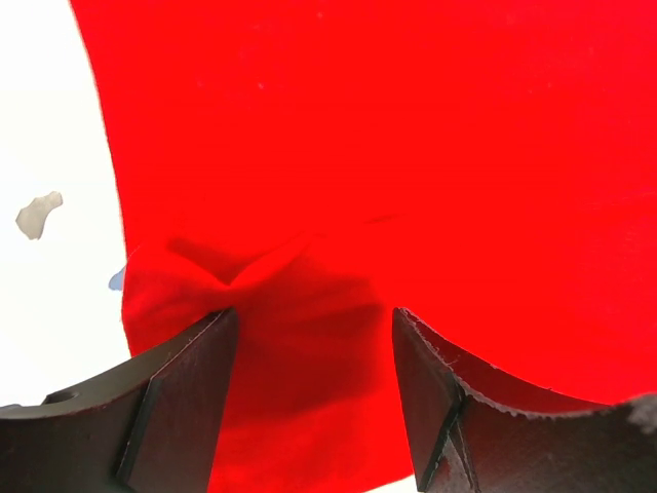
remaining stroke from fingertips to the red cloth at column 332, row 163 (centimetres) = 3.9
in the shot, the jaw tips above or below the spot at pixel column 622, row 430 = above
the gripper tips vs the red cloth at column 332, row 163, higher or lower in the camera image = lower
